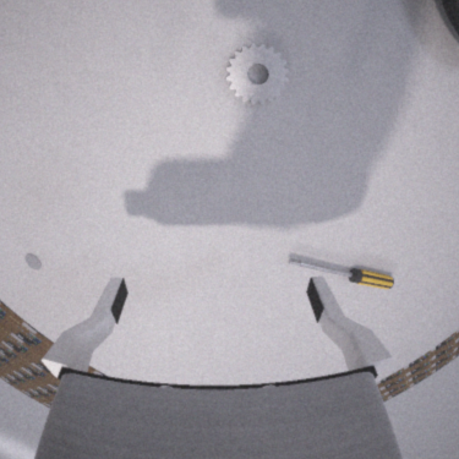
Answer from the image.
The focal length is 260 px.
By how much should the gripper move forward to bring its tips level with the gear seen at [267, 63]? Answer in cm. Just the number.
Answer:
6.5
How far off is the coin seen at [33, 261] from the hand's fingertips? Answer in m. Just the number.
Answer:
0.202
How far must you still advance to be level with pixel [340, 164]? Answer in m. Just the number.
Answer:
0.073
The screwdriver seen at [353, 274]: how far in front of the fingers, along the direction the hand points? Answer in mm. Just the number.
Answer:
63
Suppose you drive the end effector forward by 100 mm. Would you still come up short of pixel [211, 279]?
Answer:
no
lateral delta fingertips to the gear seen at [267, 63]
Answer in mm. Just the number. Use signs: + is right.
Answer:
+30
